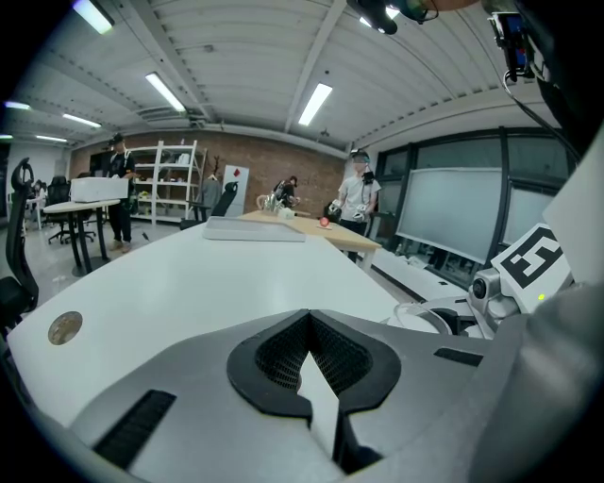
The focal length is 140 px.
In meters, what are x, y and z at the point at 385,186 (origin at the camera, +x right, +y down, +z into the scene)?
(1.732, -1.193, 2.760)

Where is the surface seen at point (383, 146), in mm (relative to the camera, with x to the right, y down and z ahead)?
(1686, -2049, 2538)

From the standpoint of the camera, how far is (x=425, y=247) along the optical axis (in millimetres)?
1953

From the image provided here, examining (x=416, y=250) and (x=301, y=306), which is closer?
(x=301, y=306)

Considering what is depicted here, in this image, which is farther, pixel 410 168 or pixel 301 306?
pixel 410 168

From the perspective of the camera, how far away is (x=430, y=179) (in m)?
1.790

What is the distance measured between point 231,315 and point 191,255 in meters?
0.222

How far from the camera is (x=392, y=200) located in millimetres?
2596

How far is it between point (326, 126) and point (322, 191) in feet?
5.441

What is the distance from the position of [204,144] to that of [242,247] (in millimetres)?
4090

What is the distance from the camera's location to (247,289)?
0.791 ft

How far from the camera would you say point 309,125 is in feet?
9.386

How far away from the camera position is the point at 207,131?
2.630 m

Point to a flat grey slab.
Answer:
[254, 228]

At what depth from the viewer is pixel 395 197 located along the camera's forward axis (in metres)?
2.504

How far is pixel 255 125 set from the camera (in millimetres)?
2917

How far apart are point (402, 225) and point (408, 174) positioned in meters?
0.982

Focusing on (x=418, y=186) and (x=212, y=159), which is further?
(x=212, y=159)
